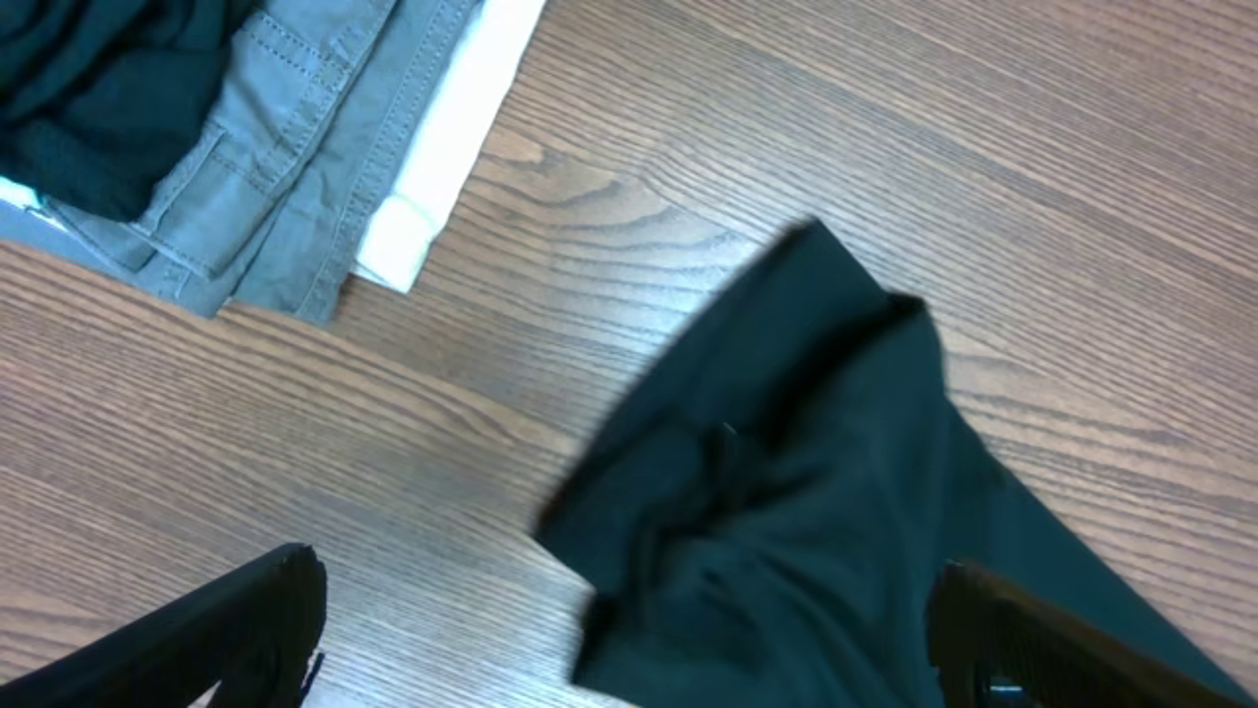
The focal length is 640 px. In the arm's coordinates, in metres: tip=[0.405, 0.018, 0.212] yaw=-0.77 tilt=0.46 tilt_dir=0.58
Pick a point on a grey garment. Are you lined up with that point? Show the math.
Grey garment: at (250, 227)
Spot straight below the gripper: (579, 420)
Gap right in the picture: about -0.127 m
Gap up in the picture: about 0.079 m
Picture right, in the arm's axes = (cos(yaw), sin(yaw)) = (cos(-0.77), sin(-0.77)) = (0.718, -0.696)
Picture up, in the arm's axes = (-sin(yaw), cos(yaw)) = (0.696, 0.718)
Move = gap right * picture right + gap up * picture up = -0.127 * (0.718, -0.696) + 0.079 * (0.696, 0.718) = (-0.036, 0.145) m
Goal = tip + move = (0.405, 0.018) + (-0.036, 0.145) = (0.369, 0.163) m
Length of the move = sqrt((-0.036)^2 + 0.145^2) = 0.149 m
Lined up (within 0.02 m)? 0.149 >= 0.02, so no
